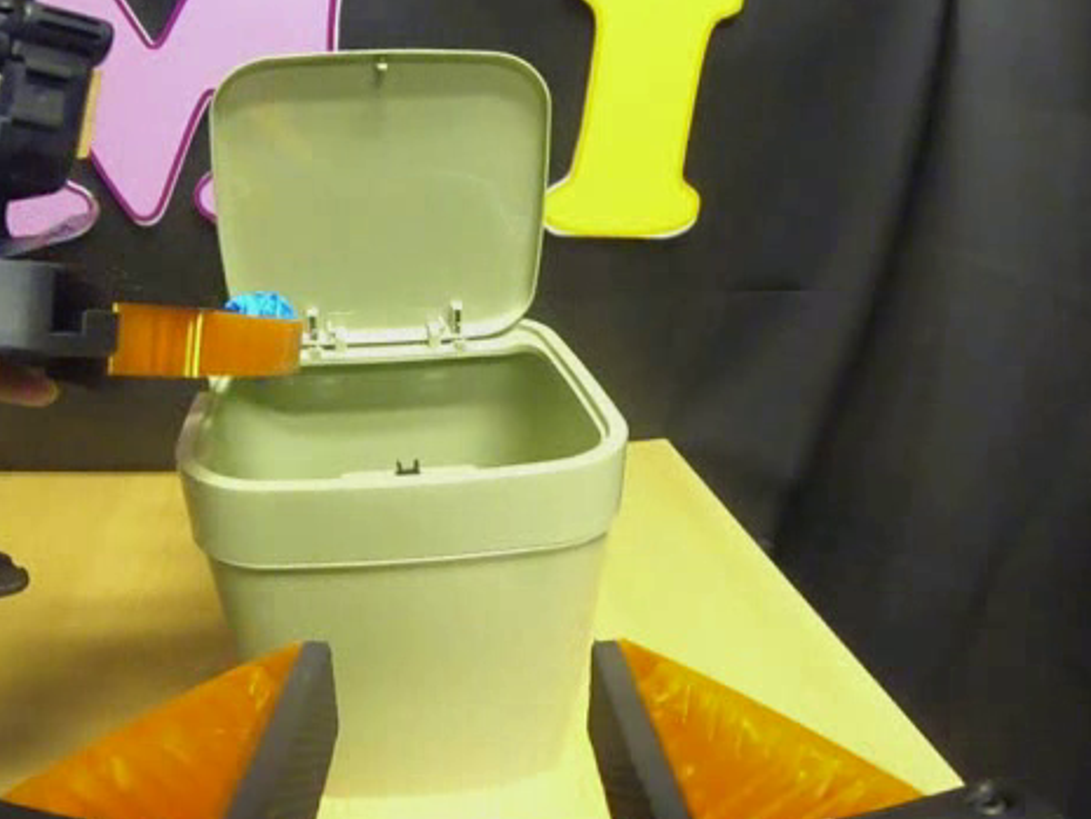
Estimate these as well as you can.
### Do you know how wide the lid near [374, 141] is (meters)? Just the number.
0.191

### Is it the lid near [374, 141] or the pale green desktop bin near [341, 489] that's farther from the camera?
lid

